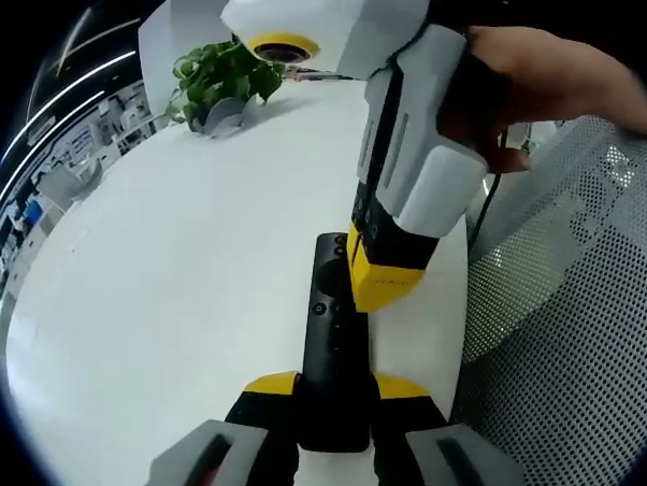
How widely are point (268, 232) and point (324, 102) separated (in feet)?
1.913

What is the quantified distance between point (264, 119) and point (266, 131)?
0.110 meters

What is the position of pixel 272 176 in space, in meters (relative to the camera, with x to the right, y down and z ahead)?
(-0.067, -0.086, 0.283)

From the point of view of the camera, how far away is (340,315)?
11.9cm

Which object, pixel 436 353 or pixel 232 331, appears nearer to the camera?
pixel 436 353

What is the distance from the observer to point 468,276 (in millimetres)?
165

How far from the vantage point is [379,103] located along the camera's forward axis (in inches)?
3.57

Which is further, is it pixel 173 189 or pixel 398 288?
pixel 173 189

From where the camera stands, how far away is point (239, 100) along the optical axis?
0.425 metres

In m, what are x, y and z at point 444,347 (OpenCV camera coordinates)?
(0.079, 0.068, 0.123)

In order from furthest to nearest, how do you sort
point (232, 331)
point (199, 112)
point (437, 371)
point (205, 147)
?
point (199, 112) → point (205, 147) → point (232, 331) → point (437, 371)

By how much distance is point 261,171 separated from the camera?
297 mm

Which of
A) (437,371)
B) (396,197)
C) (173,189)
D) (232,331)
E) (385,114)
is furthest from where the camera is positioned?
(173,189)

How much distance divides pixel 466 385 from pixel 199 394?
0.178m

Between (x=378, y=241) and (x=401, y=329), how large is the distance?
8.4 centimetres

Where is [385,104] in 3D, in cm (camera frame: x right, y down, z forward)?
(2.6, -6.3, 8.6)

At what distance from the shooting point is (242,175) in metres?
0.294

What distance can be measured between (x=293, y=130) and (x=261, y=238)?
0.990ft

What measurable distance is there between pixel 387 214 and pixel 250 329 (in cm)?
12.0

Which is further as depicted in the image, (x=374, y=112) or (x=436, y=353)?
(x=436, y=353)

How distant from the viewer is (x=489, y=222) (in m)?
0.180

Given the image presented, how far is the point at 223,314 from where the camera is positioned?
0.152 m

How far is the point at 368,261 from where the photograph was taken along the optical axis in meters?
0.091
